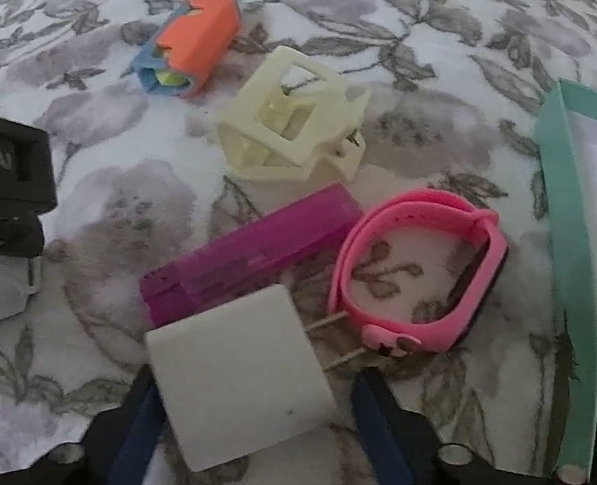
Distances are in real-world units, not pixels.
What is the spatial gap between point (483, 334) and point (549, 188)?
0.243 ft

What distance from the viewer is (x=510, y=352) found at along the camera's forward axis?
0.423 ft

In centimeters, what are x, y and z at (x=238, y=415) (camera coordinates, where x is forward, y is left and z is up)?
(9.8, 1.5, -4.4)

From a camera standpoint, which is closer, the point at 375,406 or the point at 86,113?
the point at 375,406

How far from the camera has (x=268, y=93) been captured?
0.146 metres

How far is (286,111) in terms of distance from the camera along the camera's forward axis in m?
0.149

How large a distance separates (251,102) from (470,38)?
15.4 centimetres

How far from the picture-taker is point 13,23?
0.255 meters

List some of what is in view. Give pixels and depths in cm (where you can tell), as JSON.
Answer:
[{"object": "pink watch band", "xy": [418, 275]}, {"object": "orange-and-blue toy", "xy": [192, 48], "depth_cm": 17.6}, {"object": "teal-rimmed white tray", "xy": [566, 221], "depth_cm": 13.3}, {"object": "magenta case", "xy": [249, 254], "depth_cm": 13.8}, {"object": "white plug adapter", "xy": [242, 383], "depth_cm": 10.2}]

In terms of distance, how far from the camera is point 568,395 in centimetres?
10.6

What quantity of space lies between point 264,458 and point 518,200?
140mm

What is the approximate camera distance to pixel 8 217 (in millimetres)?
87

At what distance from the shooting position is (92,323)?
0.135 meters

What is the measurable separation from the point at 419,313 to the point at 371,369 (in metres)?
0.032

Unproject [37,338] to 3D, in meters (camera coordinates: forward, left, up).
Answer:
(0.132, 0.098, -0.036)

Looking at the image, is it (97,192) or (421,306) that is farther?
(97,192)

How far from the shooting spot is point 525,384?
0.405ft

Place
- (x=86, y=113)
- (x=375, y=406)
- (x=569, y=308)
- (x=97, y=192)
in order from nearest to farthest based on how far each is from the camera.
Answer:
(x=375, y=406) < (x=569, y=308) < (x=97, y=192) < (x=86, y=113)
